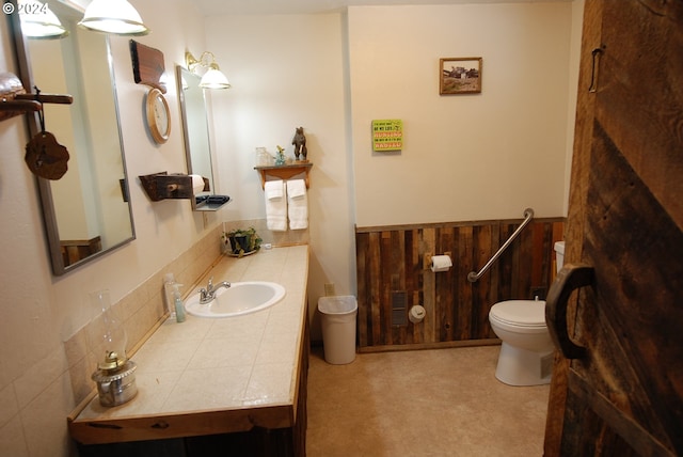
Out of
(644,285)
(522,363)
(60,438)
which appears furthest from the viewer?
(522,363)

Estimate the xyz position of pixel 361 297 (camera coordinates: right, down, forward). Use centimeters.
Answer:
(15, 52, 307)

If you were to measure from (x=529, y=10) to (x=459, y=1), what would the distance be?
0.50m

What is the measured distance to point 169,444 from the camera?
1287 mm

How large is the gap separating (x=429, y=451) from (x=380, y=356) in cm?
100

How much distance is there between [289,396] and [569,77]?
2.88 metres

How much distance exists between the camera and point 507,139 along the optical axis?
294 cm

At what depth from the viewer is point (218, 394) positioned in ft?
4.14

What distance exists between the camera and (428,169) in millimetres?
2934

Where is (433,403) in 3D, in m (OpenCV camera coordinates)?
(0.56, 1.06, 2.48)

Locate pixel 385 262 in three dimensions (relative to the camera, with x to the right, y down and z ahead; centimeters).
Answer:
(33, 25, 304)

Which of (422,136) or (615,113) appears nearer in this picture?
(615,113)

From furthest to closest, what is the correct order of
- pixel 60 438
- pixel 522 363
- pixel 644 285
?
pixel 522 363 → pixel 60 438 → pixel 644 285

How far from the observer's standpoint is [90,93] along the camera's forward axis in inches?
53.3

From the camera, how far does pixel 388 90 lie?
283cm

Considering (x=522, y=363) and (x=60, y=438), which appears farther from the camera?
(x=522, y=363)

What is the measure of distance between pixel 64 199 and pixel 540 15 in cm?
303

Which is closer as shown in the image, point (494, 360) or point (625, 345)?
point (625, 345)

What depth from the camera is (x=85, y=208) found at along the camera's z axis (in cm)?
130

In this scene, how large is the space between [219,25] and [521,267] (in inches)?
111

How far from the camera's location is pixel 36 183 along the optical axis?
1083mm

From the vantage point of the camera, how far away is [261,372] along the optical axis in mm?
1372

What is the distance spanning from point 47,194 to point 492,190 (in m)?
2.69
